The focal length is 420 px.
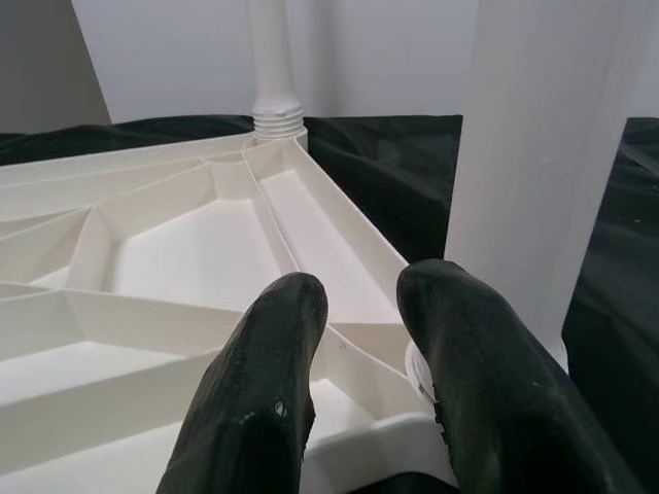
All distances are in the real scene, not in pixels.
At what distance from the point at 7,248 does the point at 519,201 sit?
0.30 m

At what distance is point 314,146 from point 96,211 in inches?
10.15

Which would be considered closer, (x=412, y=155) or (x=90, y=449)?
(x=90, y=449)

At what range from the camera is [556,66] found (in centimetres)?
8.6

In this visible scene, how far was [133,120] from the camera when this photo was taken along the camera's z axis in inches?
23.15

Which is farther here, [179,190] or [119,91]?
[119,91]

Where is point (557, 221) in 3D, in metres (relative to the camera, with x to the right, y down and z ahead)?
(0.055, -0.004, 0.100)

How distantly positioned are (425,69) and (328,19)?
12.8 centimetres

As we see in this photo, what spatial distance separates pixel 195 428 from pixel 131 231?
285mm

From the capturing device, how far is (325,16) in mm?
487

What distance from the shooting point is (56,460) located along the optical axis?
0.14 metres

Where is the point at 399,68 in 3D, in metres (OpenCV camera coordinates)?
(0.082, -0.205, 0.498)

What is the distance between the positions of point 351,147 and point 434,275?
1.361 feet

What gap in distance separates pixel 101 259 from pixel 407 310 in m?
0.25

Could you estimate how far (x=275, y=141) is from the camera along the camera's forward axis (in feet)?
1.31

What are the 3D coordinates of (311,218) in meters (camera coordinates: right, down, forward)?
(-0.015, -0.016, 0.319)

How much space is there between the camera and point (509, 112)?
94mm

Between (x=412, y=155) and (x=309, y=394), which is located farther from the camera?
(x=412, y=155)

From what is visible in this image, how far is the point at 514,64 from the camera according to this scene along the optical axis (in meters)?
0.09

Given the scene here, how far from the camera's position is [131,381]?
154mm

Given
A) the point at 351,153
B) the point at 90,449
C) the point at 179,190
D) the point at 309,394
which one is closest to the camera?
the point at 309,394

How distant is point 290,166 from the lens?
0.41 metres

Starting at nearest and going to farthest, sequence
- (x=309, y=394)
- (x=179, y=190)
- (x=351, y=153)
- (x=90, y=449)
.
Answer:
(x=309, y=394)
(x=90, y=449)
(x=179, y=190)
(x=351, y=153)
